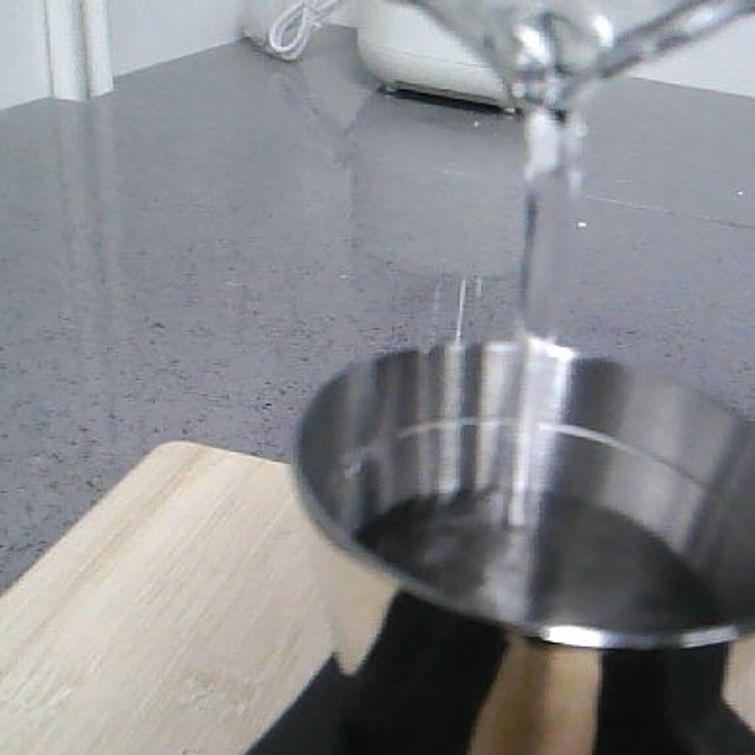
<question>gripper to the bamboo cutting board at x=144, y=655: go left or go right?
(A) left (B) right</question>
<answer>(A)</answer>
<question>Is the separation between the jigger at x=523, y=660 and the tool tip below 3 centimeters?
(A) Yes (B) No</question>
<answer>(B)</answer>
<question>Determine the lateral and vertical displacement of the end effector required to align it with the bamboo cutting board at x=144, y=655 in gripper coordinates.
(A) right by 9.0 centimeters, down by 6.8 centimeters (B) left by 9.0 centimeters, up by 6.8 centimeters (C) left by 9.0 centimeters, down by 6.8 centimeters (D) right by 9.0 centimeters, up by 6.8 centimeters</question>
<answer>(C)</answer>
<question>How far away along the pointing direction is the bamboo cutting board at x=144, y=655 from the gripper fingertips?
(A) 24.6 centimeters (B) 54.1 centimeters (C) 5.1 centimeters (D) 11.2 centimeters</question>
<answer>(D)</answer>
